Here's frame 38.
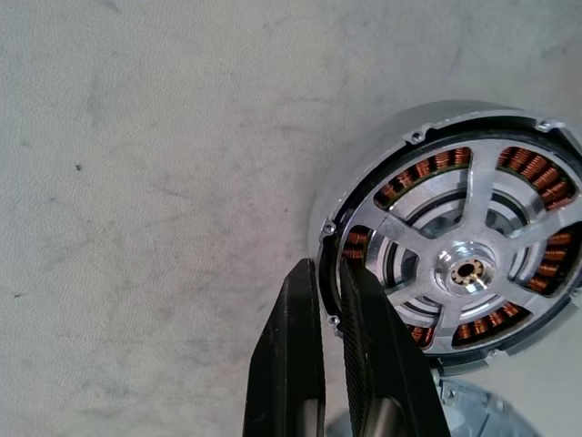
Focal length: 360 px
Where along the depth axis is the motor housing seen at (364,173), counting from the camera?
9.4 cm
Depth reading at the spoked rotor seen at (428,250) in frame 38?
10.8 cm
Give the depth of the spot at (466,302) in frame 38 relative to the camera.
10.8 cm
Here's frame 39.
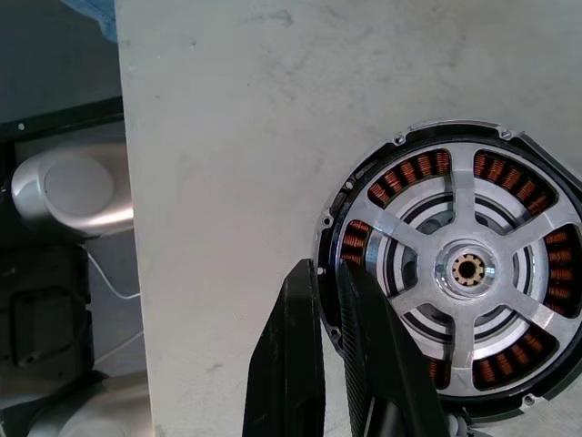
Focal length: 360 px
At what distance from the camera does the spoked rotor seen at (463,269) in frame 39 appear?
9.7 cm
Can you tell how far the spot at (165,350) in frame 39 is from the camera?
17.2 cm
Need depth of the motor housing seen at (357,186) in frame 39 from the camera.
10.2 cm
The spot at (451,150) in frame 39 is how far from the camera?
9.8 cm
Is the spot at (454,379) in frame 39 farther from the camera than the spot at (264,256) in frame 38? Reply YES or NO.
NO
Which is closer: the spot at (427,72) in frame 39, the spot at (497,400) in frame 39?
the spot at (497,400) in frame 39
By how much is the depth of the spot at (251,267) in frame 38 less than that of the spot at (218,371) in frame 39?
2.5 cm
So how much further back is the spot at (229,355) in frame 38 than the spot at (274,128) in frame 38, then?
2.9 cm
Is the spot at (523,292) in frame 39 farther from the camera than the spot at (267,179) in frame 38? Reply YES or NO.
NO
